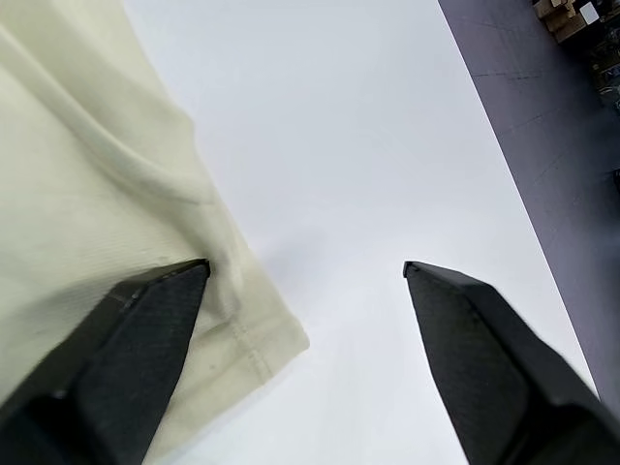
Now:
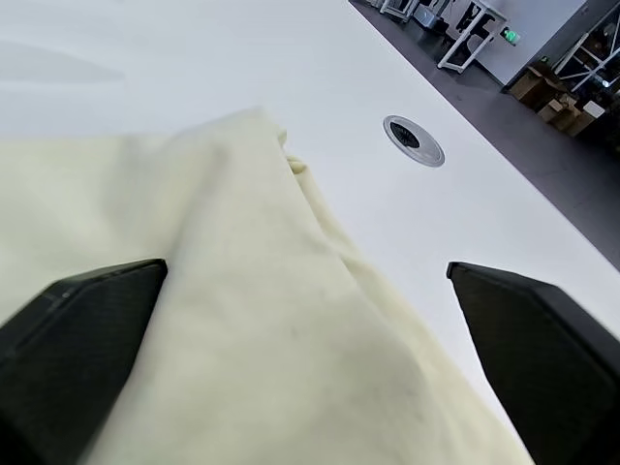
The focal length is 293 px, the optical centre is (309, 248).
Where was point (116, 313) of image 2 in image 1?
on the gripper
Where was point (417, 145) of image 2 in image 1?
out of view
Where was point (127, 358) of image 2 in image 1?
on the gripper
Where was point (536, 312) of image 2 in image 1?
on the gripper
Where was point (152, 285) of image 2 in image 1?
on the gripper
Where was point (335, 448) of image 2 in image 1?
out of view
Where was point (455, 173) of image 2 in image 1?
out of view
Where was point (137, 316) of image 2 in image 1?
on the gripper
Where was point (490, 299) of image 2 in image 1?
on the gripper
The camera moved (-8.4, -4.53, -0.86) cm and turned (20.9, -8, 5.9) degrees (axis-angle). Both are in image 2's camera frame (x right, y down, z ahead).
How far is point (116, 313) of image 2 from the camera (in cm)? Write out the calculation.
Same point in image 1: it moves with the camera, so can't triangulate
Estimated depth ≈ 7.3 cm
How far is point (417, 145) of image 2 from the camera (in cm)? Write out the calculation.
Same point in image 1: out of view, so can't triangulate
Estimated depth ≈ 25.6 cm
